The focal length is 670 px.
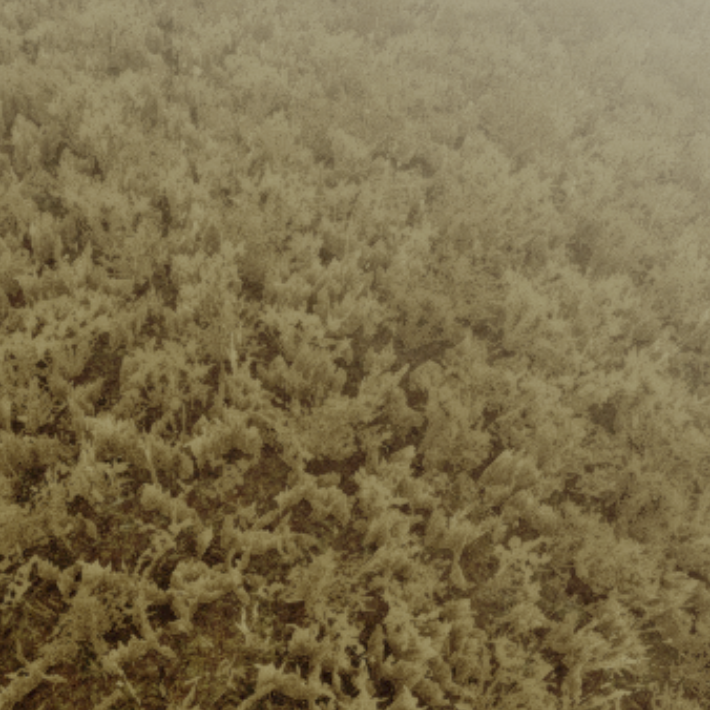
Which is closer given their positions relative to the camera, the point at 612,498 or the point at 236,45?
the point at 612,498

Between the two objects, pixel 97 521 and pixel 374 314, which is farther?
pixel 374 314

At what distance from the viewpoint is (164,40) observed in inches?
301

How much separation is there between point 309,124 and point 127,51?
2.06 metres

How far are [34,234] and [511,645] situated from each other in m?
4.41

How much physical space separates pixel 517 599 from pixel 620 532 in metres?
0.91

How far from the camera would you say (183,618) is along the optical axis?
141 inches

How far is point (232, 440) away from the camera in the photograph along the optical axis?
14.7ft

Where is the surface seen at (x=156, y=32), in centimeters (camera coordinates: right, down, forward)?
(-216, -345, 731)

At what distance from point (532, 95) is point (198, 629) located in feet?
21.9

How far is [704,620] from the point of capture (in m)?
4.55

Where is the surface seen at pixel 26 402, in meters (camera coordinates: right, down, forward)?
(-2.06, 0.30, 4.06)

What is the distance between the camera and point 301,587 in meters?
3.85

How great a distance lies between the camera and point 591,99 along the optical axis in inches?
328

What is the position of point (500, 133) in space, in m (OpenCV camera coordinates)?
(1.67, -2.56, 8.12)

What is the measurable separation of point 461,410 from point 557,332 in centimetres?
174

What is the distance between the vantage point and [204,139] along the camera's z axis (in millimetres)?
6347

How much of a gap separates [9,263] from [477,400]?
346 centimetres

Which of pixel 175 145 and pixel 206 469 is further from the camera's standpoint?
pixel 175 145

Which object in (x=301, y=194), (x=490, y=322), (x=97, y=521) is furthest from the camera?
(x=490, y=322)

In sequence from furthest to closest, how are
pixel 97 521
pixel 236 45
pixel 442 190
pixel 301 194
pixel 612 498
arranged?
pixel 236 45
pixel 442 190
pixel 301 194
pixel 612 498
pixel 97 521

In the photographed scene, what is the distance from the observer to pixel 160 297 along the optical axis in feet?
16.9

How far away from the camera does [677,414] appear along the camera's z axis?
4.81 meters
